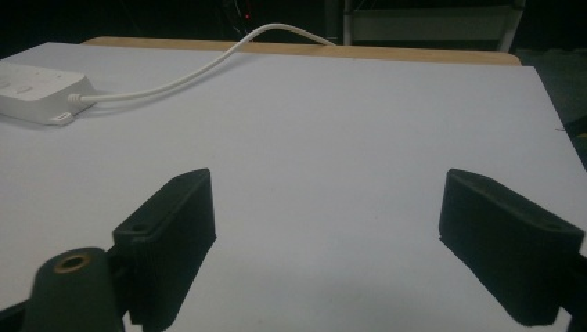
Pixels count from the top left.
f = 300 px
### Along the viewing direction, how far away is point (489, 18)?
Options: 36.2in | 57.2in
57.2in

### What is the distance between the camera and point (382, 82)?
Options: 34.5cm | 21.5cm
34.5cm

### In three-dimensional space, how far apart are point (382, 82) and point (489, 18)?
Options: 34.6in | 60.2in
60.2in

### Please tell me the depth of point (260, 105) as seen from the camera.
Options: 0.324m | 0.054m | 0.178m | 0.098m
0.324m

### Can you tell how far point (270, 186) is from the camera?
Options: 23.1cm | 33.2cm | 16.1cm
23.1cm

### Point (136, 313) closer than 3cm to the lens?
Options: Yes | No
No

